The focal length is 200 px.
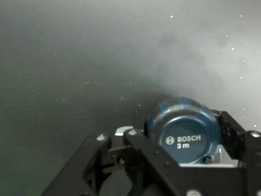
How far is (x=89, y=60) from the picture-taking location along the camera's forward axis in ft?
0.626

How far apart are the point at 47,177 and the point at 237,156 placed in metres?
0.185

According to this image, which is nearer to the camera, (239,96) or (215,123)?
(215,123)

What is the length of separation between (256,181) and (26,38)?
0.674ft

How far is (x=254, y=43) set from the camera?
181 mm

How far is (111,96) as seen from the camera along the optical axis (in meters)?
0.195

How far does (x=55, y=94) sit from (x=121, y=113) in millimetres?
66

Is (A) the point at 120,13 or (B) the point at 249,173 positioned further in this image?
(A) the point at 120,13

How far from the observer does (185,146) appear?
5.84 inches

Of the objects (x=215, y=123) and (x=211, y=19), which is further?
(x=211, y=19)

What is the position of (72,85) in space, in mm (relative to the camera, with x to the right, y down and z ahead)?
(-55, -12, 196)

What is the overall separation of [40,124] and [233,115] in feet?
0.629

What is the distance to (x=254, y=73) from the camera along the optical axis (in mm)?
185

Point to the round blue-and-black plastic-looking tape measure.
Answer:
[183,131]

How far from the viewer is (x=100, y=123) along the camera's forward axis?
7.89 inches

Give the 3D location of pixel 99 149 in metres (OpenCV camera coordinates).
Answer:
(-0.016, 0.027, 0.106)

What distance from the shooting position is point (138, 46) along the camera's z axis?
0.610 feet

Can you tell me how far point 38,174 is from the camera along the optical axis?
0.704 ft
